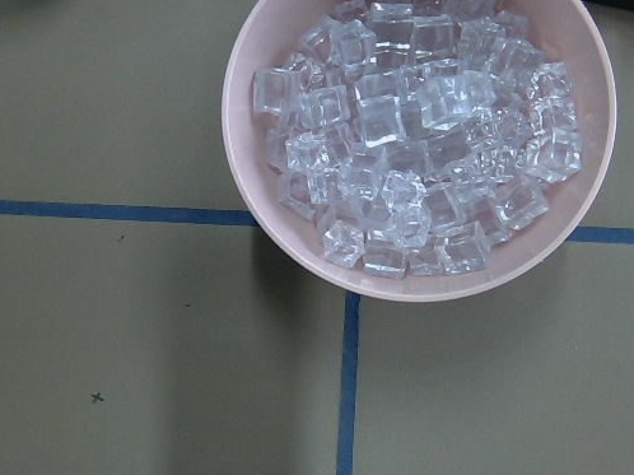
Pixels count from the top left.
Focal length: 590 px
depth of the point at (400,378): 385 millimetres.
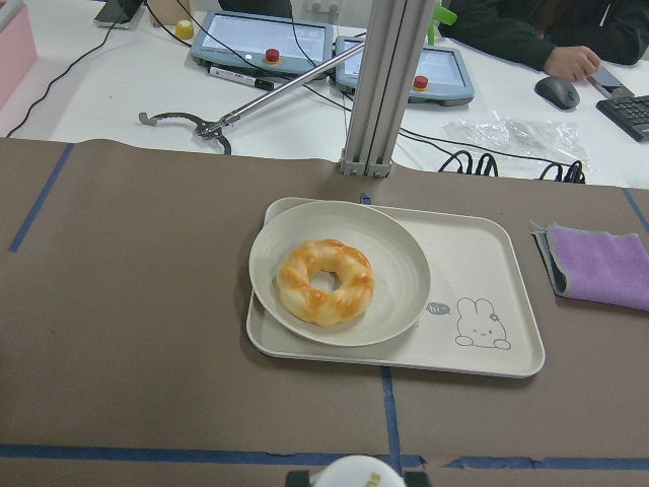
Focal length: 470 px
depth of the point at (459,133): 942 millimetres.
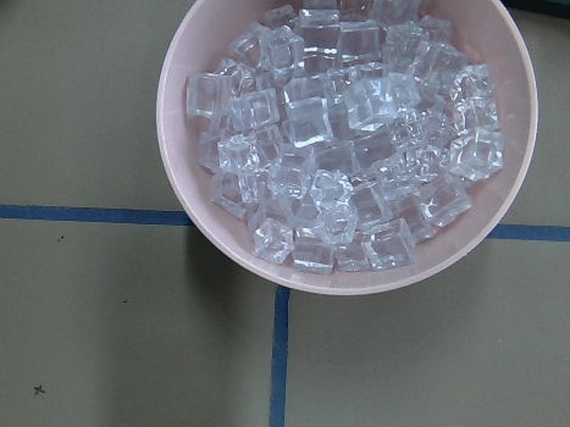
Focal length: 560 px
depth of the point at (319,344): 385 millimetres.
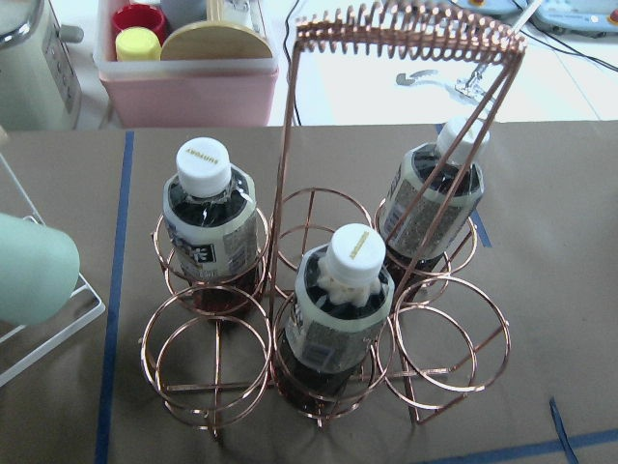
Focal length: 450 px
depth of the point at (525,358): 446 millimetres.
